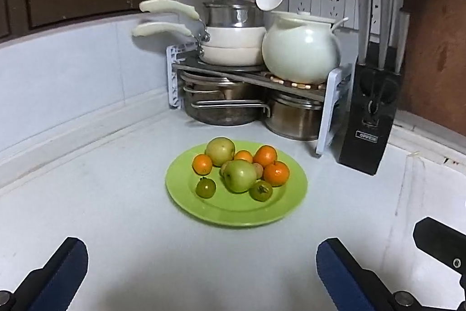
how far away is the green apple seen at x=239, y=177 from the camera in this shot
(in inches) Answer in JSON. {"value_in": 15.9}
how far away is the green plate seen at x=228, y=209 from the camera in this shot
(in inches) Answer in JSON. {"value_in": 15.1}
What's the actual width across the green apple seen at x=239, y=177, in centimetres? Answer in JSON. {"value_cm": 4.6}
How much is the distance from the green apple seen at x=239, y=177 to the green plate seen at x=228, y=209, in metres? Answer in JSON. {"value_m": 0.051}
